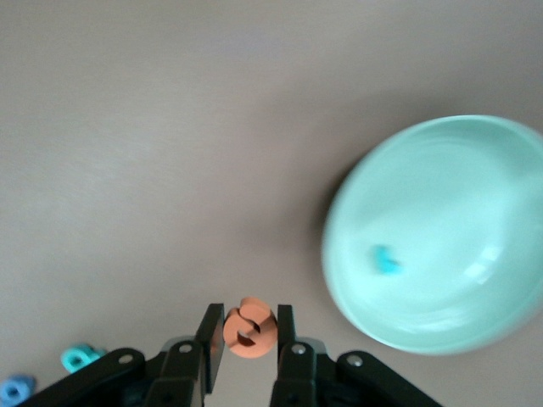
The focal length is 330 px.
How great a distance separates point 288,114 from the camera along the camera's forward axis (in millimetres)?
251

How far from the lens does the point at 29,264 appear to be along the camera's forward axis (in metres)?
0.269

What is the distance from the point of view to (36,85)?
235 millimetres

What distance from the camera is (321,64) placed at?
0.243m

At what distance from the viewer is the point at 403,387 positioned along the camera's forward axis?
0.316 feet

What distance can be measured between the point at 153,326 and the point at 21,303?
0.111 m

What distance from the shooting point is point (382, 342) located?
0.311 metres

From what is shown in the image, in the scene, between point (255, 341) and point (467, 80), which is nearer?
point (255, 341)

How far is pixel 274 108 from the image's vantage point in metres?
0.249

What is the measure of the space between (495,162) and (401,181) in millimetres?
77

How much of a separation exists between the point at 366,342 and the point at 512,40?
0.278m

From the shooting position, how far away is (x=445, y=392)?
1.079 feet

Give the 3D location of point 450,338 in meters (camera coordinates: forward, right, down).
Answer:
(0.290, 0.157, 0.120)

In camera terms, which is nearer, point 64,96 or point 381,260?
point 64,96

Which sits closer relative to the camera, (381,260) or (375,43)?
(375,43)

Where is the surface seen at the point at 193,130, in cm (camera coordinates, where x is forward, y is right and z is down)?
(25.0, -6.1, -5.7)

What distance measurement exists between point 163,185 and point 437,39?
0.236m

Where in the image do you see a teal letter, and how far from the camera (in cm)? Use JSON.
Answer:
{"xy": [386, 260], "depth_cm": 28.0}
